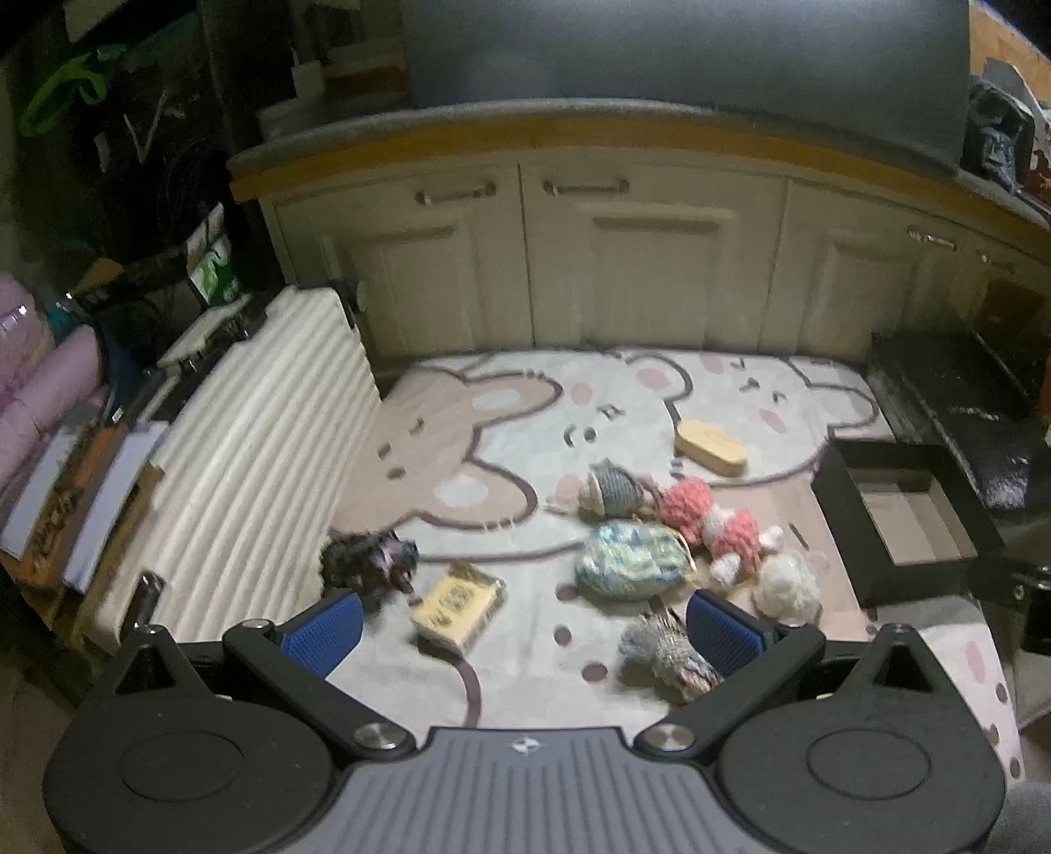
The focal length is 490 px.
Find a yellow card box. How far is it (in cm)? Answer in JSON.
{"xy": [456, 604], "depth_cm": 40.8}
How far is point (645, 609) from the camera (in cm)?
41.4
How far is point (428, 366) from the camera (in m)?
0.725
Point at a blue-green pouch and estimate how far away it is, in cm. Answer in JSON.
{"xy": [626, 559], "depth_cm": 42.4}
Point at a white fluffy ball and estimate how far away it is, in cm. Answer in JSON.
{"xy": [785, 584], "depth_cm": 36.7}
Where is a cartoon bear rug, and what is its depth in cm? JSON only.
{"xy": [499, 420], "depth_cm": 62.2}
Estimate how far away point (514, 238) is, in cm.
59.8
